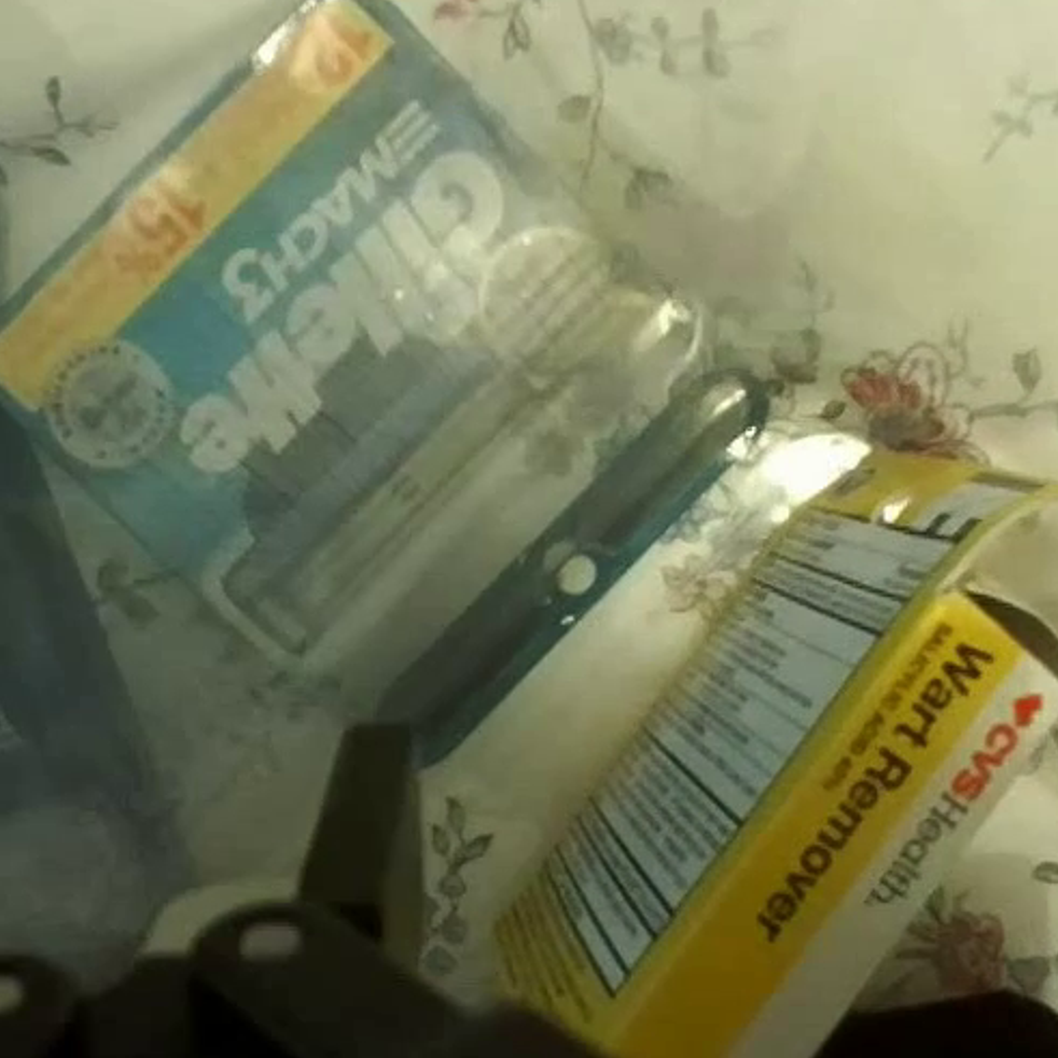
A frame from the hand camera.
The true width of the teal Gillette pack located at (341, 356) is 110 mm.
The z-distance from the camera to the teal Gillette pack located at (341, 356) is 260 mm.
